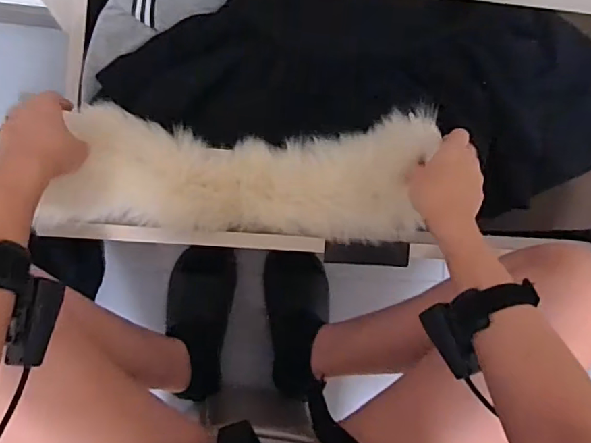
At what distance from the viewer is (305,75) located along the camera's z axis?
0.666 metres

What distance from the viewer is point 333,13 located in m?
0.681

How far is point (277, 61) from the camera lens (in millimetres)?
654

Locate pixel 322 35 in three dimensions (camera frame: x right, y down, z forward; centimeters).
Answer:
(3.5, -23.6, 67.5)

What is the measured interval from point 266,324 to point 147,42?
450 mm

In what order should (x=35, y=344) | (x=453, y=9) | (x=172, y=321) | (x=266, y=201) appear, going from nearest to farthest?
(x=35, y=344) → (x=266, y=201) → (x=453, y=9) → (x=172, y=321)

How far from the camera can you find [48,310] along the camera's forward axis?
0.427 meters

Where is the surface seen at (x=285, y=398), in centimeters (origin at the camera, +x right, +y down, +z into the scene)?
(-1.6, 26.5, 79.8)

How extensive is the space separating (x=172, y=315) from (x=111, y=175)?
1.046ft

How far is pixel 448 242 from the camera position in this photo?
0.493 metres

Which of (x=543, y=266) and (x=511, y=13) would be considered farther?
(x=511, y=13)

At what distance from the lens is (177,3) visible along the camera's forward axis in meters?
0.647

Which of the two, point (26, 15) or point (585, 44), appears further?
point (26, 15)

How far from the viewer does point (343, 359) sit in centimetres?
69.7

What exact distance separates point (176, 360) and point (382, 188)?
0.369m

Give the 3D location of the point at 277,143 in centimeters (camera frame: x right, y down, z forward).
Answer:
(-2.2, -9.4, 64.2)

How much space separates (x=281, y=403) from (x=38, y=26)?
75.2 centimetres

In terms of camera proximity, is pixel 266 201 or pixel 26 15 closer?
pixel 266 201

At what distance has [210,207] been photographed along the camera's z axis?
1.999ft

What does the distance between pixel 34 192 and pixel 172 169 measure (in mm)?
179

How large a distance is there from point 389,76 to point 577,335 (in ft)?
1.221

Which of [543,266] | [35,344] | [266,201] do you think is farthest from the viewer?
[266,201]

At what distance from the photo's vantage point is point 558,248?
571 mm
